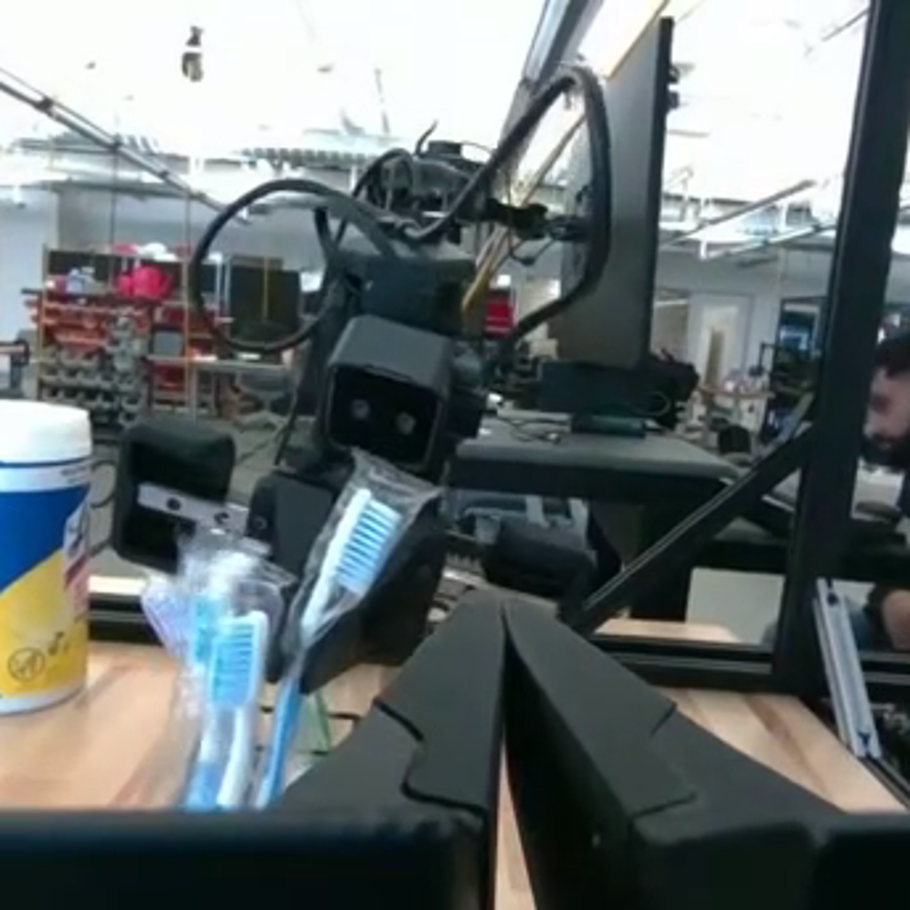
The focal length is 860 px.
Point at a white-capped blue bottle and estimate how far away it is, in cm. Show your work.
Location: (3, 445)
Edges: (7, 400), (7, 710)
Apparent size = 710 - 400 = 310 px
Actual size ~ 21.7 cm
Distance = focal length * actual size / apparent size = 860 * 21.7 / 310 = 60.2 cm
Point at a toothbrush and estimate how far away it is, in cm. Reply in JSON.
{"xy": [369, 527], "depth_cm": 28.5}
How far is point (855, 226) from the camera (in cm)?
68.1
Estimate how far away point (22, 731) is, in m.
0.581
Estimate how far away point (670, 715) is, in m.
0.072
